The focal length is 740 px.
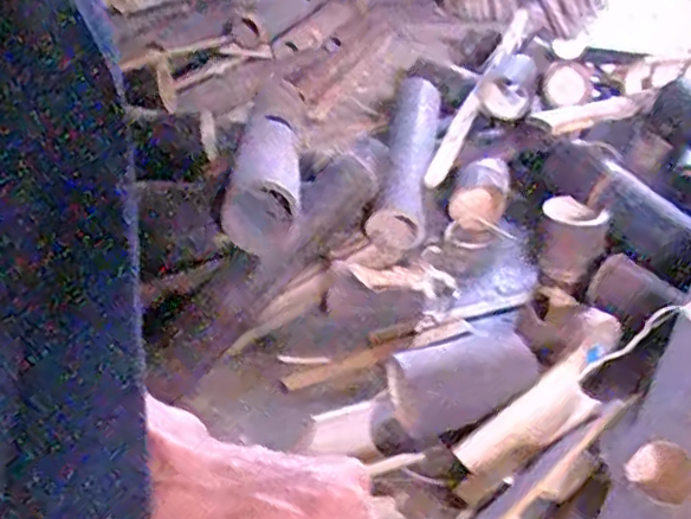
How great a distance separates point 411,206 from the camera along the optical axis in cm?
98.7

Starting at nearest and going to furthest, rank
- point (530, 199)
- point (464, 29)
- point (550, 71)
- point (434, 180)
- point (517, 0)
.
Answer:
point (530, 199), point (434, 180), point (550, 71), point (464, 29), point (517, 0)

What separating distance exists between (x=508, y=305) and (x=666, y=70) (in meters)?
0.676

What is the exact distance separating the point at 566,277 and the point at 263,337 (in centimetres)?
37.0

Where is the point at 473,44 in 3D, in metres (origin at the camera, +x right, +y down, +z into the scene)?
(0.286, -0.478, 1.634)

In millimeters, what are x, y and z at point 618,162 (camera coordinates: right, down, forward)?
(360, -127, 960)

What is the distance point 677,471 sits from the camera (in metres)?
0.636

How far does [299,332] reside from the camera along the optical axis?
83.1 centimetres

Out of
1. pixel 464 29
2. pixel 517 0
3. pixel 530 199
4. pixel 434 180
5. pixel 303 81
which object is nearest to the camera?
pixel 530 199

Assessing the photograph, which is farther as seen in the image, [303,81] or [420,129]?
[303,81]

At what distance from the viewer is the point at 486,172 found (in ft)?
3.498

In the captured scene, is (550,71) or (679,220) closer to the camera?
(679,220)

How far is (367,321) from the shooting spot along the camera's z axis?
0.851 m

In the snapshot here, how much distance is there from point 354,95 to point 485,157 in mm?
461

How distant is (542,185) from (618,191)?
0.328 feet

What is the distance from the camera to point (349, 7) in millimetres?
1837

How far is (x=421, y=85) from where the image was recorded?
1.198 m

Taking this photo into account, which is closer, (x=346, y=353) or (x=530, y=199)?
(x=346, y=353)

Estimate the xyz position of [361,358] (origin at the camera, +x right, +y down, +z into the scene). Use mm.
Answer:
(18, 109, 812)

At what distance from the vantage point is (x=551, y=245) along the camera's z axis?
3.033ft

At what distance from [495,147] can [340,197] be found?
0.288 meters

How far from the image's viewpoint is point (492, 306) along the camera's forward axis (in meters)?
0.879

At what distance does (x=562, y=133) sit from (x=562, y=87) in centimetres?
20.0
